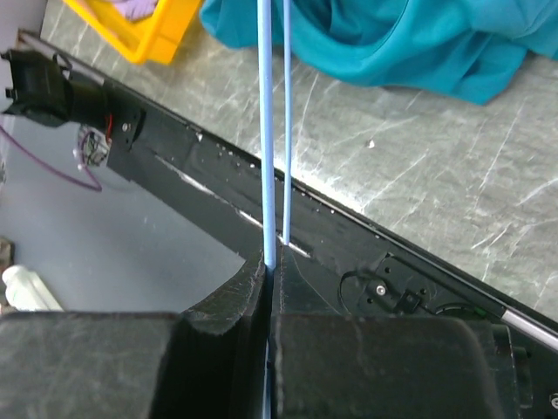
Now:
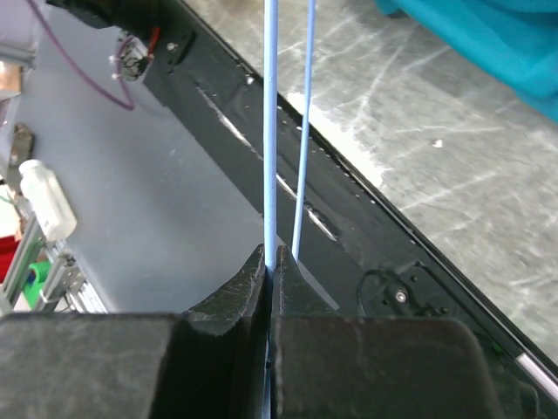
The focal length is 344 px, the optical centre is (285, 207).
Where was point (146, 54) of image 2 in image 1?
[104, 140]
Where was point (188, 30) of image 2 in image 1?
[138, 110]
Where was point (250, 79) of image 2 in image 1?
[200, 136]
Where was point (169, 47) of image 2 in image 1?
[124, 128]
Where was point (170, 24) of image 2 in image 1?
[121, 109]
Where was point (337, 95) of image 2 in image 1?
[276, 128]
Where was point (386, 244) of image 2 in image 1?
[355, 246]
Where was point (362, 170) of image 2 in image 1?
[315, 186]
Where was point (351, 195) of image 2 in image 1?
[312, 211]
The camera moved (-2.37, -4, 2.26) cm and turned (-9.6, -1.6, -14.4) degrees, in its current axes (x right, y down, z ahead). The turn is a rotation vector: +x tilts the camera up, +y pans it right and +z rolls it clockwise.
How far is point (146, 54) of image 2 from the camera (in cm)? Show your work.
Same point in image 1: (104, 140)
Lens distortion: small
Corrected for the turn = (104, 140) rotated by (9.6, 1.6, 14.4) degrees = (136, 35)
Disparity in y = 35 - 54 = -19 px
Pixels from centre = 35 - 207 = -172 px
Depth = (focal length * move down - pixels from centre * move ahead) / disparity = (344 * (-4) - (-172) * 2.26) / (-19) = (-1376 - (-388.72)) / (-19) = -987.28 / (-19) = 52.0 cm
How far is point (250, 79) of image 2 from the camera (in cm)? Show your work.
Same point in image 1: (200, 136)
Lens distortion: small
Corrected for the turn = (200, 136) rotated by (9.6, 1.6, 14.4) degrees = (234, 55)
Disparity in y = 55 - 79 = -24 px
Pixels from centre = 55 - 207 = -152 px
Depth = (focal length * move down - pixels from centre * move ahead) / disparity = (344 * (-4) - (-152) * 2.26) / (-24) = (-1376 - (-343.52)) / (-24) = -1032.48 / (-24) = 43.0 cm
